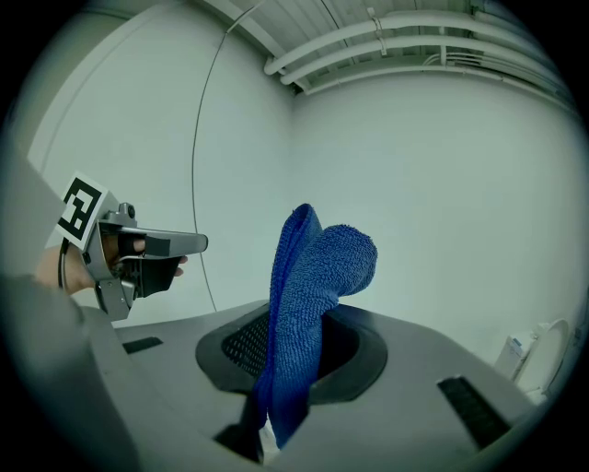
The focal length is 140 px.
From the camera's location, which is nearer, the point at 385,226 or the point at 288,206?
the point at 385,226

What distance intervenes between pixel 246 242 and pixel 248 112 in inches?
38.40

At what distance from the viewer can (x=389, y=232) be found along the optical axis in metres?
0.803

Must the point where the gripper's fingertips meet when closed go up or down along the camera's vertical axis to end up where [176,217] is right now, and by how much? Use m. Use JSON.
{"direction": "up", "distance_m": 0.129}

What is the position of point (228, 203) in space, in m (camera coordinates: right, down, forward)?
(-0.390, -0.178, 0.764)

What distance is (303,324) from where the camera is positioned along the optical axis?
0.220ft

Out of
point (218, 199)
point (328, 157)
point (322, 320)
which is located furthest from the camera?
point (328, 157)

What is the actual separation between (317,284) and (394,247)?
950 millimetres

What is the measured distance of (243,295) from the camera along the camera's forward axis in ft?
2.738

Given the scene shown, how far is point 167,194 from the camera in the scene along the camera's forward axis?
48.9 centimetres

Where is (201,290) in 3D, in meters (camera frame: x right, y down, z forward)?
(-0.487, 0.298, 0.612)

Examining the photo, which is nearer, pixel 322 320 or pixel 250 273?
pixel 322 320

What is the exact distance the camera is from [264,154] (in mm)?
989

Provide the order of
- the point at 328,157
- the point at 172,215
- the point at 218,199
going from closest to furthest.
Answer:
1. the point at 172,215
2. the point at 218,199
3. the point at 328,157

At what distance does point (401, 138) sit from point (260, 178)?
1081 mm

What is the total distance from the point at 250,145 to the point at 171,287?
0.992 m

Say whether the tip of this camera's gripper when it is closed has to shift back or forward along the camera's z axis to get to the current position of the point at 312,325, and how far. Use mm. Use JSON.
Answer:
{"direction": "back", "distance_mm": 39}

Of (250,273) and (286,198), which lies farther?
(286,198)

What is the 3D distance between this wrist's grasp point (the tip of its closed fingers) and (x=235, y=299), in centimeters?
84.2

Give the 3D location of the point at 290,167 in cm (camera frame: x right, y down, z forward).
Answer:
(-4.3, -63.4, 125.7)

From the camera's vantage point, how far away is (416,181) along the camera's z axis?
2.306 feet

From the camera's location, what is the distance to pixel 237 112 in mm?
752

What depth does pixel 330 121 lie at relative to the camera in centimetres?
104.0

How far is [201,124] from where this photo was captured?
1.865 ft

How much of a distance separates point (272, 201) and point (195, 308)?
0.882m

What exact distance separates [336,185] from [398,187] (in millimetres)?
442

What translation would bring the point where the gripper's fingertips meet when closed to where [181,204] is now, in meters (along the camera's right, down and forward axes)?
(-0.529, -0.192, 0.439)
